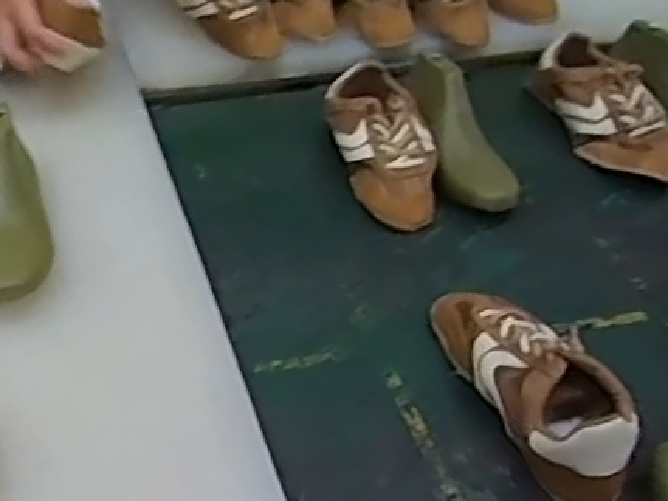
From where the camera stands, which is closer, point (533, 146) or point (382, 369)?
point (382, 369)

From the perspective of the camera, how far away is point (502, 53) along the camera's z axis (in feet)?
3.95

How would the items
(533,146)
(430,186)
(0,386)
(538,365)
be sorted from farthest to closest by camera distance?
(533,146) → (430,186) → (538,365) → (0,386)

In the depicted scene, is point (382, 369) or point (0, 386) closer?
point (0, 386)

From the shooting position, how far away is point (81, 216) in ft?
2.63

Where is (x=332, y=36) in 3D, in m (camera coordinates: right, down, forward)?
(-0.010, -0.250, 1.120)

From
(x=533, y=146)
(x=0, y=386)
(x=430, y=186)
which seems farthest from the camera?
(x=533, y=146)

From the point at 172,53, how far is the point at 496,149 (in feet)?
1.26

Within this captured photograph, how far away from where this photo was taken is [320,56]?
3.629 feet

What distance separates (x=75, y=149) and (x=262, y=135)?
0.26 metres

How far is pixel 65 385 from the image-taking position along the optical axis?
25.80 inches

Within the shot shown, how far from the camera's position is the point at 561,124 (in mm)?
1141

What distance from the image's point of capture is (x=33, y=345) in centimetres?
67.8

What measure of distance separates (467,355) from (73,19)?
0.51 metres

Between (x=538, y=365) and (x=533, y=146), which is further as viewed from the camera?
(x=533, y=146)

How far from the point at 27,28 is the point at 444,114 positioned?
44.2cm

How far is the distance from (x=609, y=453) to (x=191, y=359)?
1.013 ft

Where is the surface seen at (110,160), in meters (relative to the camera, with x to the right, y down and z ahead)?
(-0.219, -0.091, 0.873)

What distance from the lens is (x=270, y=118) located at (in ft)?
3.58

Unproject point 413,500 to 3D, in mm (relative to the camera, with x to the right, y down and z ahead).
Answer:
(57, 188, 694)

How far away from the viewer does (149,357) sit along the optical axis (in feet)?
2.26

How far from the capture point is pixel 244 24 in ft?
3.56

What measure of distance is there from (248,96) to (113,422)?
1.871ft
